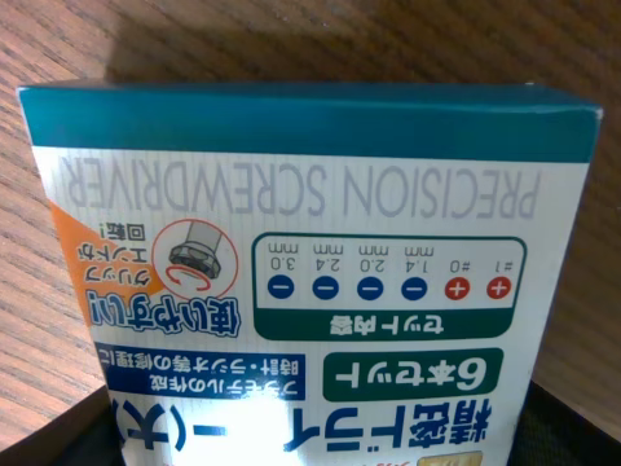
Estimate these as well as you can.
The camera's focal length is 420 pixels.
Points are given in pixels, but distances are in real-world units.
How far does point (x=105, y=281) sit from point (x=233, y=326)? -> They're about 1.9 centimeters apart.
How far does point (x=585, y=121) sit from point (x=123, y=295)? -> They're about 6.7 centimeters apart.
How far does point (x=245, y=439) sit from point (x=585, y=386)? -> They're about 7.7 centimeters apart.
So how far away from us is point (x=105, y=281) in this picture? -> The depth is 6.2 centimeters.
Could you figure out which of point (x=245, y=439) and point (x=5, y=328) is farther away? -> The farther one is point (x=5, y=328).
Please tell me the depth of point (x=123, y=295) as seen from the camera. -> It's roughly 6.2 centimeters from the lens.
